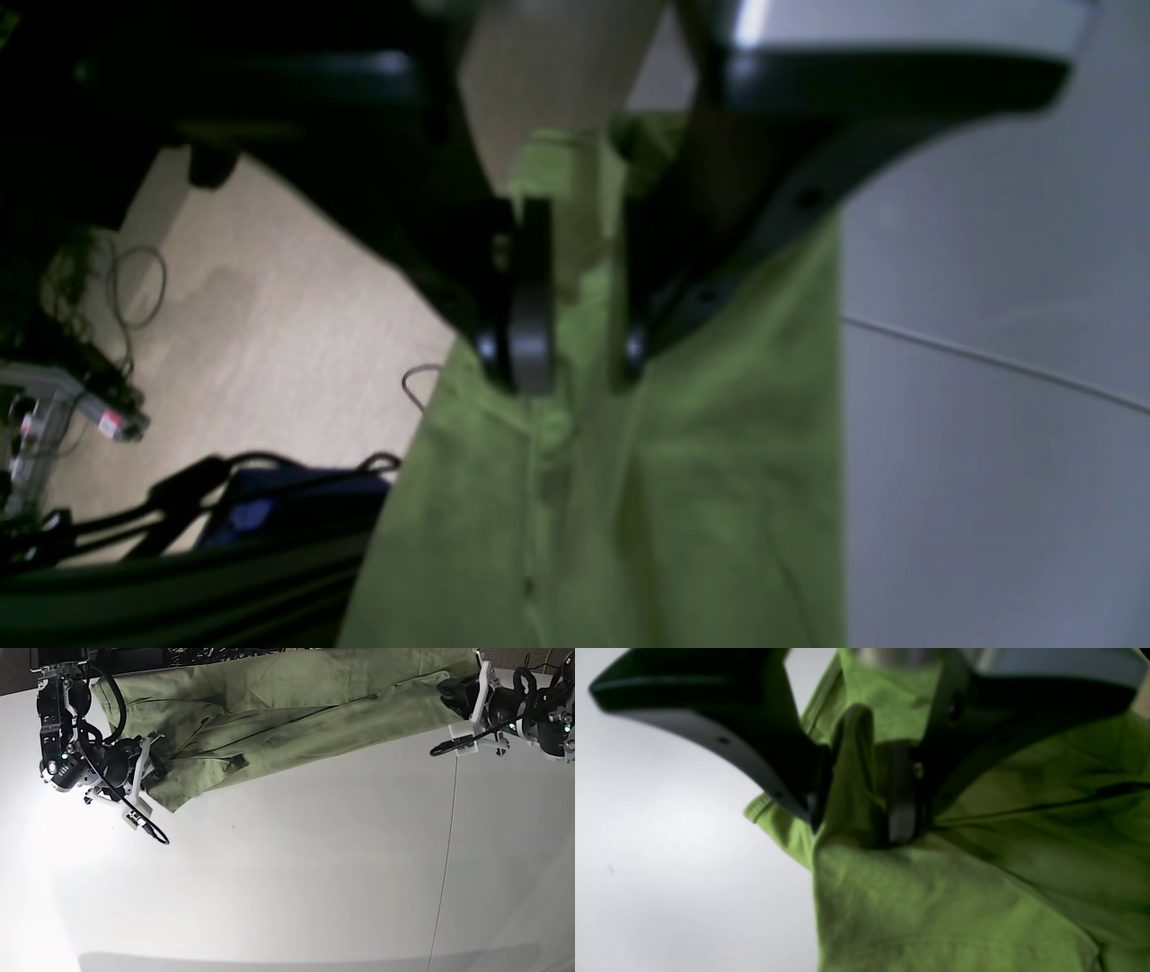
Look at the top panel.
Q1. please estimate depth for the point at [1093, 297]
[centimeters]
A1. 12.5 centimeters.

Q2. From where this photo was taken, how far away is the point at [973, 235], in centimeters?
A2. 13.8 centimeters.

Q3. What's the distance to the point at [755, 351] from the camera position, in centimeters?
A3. 14.5 centimeters.

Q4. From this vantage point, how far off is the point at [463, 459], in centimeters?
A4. 16.3 centimeters.

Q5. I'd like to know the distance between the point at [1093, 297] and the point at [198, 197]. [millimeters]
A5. 1692 millimeters.

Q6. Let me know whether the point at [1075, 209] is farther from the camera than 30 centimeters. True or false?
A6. False.

